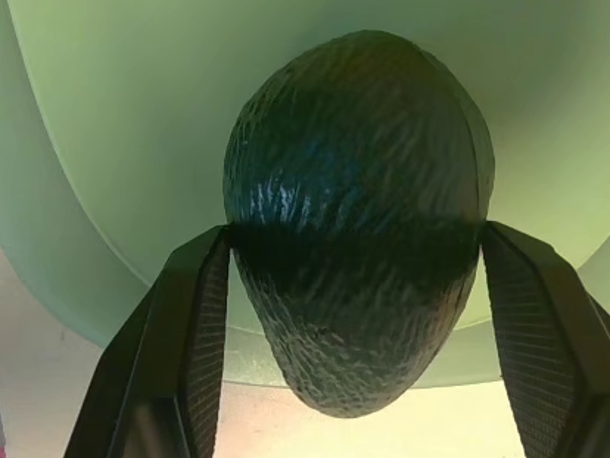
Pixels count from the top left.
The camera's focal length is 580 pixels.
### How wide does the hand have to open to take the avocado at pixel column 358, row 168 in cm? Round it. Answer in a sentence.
The avocado at pixel column 358, row 168 is roughly 6 centimetres across.

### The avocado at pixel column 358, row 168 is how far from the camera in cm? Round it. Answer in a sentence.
Seen from the camera, the avocado at pixel column 358, row 168 lies at a depth of 10 centimetres.

